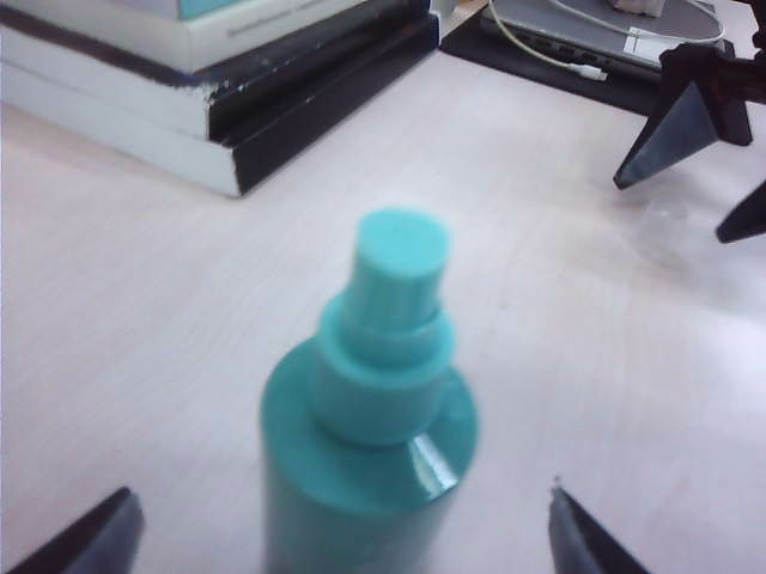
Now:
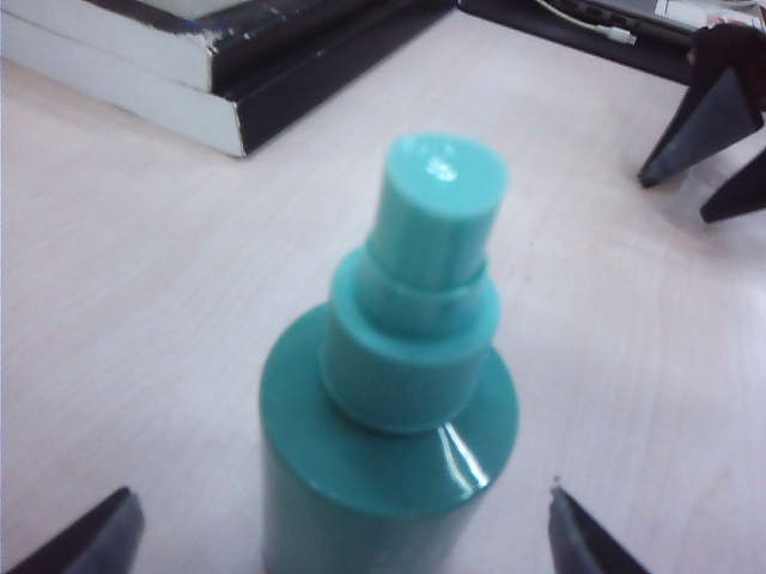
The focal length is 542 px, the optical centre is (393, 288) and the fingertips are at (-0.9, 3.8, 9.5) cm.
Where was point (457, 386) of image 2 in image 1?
[421, 406]
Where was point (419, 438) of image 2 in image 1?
[391, 449]
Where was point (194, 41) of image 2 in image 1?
[193, 94]
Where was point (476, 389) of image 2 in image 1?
[440, 408]
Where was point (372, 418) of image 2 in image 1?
[351, 434]
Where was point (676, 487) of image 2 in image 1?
[641, 489]
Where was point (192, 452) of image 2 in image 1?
[197, 469]
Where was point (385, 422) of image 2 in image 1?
[362, 437]
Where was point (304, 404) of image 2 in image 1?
[296, 424]
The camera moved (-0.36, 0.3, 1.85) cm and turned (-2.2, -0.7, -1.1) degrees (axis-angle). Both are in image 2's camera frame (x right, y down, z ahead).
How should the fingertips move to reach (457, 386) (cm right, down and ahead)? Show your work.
Match in image 1: (421, 406)
Lens distortion: small
With the camera's turn undone = (421, 406) rotated by (2.2, 0.7, 1.1) degrees = (425, 385)
Disparity in x = 425 - 457 = -32 px
Pixels from centre = 425 - 393 = 32 px
Depth = (focal length × move right - pixels from centre × move ahead) / disparity = (542 × (-0.36) - 32 × 1.85) / (-32) = (-195.12 - 59.2) / (-32) = -254.32 / (-32) = 7.9 cm
Right of the camera = (x - centre x) × depth / focal length = (457 - 393) × 7.9 / 542 = 0.9 cm
Down from the camera = (y - centre y) × depth / focal length = (386 - 288) × 7.9 / 542 = 1.4 cm
Offset = (right, down, depth) - fingertips = (0.9, 1.4, 7.9) - (-0.9, 3.8, 9.5) = (1.8, -2.4, -1.6) cm
Would the fingertips close on that exact spot? no
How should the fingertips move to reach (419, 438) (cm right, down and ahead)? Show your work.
Match in image 1: (391, 449)
Lens distortion: small
With the camera's turn undone = (391, 449) rotated by (2.2, 0.7, 1.1) degrees = (395, 427)
Disparity in x = 395 - 419 = -24 px
Pixels from centre = 395 - 393 = 2 px
Depth = (focal length × move right - pixels from centre × move ahead) / disparity = (542 × (-0.36) - 2 × 1.85) / (-24) = (-195.12 - 3.7) / (-24) = -198.82 / (-24) = 8.3 cm
Right of the camera = (x - centre x) × depth / focal length = (419 - 393) × 8.3 / 542 = 0.4 cm
Down from the camera = (y - centre y) × depth / focal length = (438 - 288) × 8.3 / 542 = 2.3 cm
Offset = (right, down, depth) - fingertips = (0.4, 2.3, 8.3) - (-0.9, 3.8, 9.5) = (1.3, -1.5, -1.2) cm
Would the fingertips close on that exact spot? no
